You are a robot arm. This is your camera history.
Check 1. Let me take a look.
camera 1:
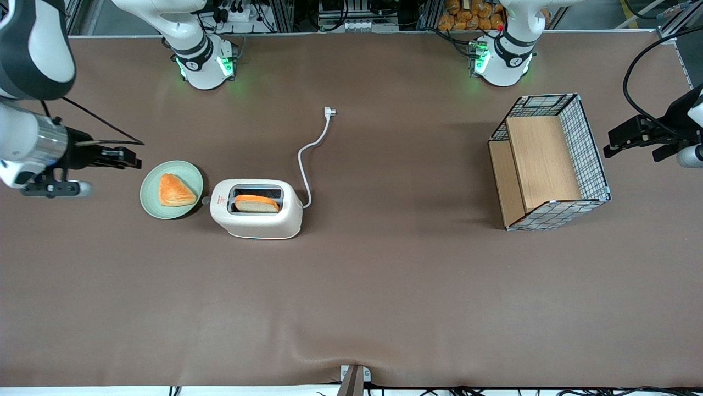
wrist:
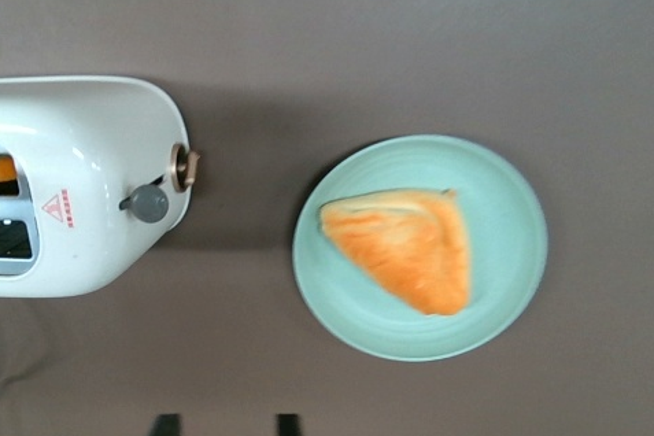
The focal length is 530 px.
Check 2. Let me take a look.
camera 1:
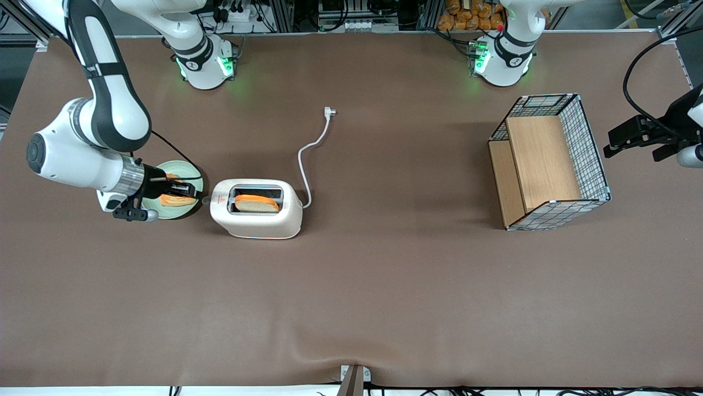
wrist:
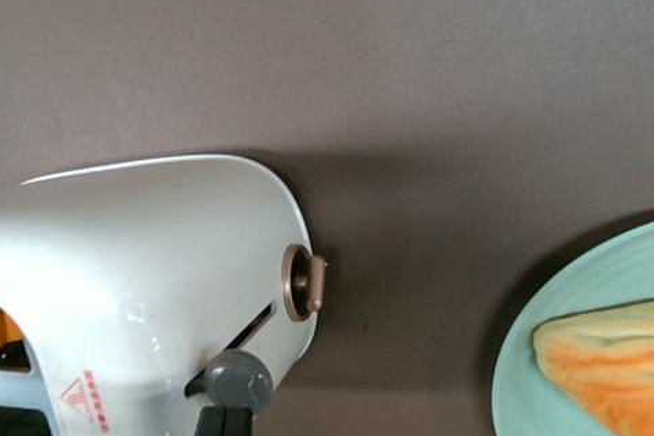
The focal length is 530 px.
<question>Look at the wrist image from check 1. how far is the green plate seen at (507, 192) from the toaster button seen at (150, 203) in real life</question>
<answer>Roughly 28.3 cm.</answer>
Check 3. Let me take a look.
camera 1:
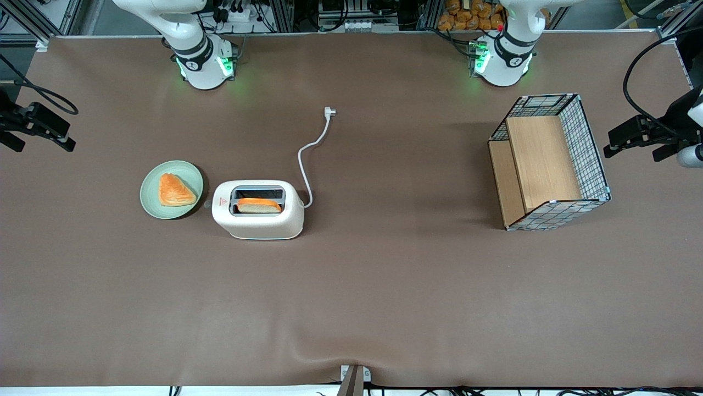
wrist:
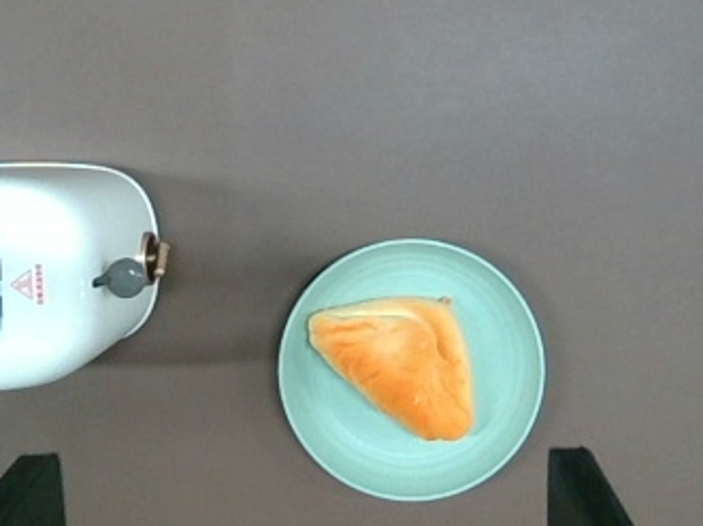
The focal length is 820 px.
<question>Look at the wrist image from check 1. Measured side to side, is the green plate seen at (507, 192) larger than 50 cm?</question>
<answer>No.</answer>
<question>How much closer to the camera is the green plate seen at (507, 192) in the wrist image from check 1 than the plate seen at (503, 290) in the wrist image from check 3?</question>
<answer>20.5 cm.</answer>
